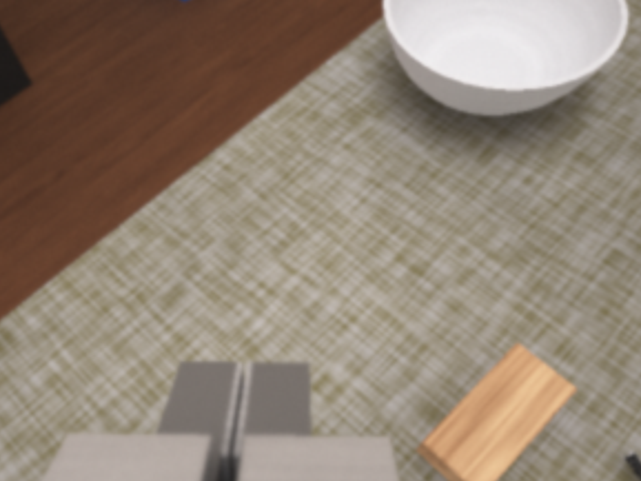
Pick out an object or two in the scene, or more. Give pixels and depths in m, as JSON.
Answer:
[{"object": "bowl", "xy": [502, 21], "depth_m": 0.382}, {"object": "block", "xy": [495, 422], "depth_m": 0.222}]

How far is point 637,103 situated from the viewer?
1.160 feet

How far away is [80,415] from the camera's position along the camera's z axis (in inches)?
9.34

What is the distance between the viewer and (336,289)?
279mm

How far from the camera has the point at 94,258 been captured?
0.289 m

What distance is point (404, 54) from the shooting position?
31.6 cm
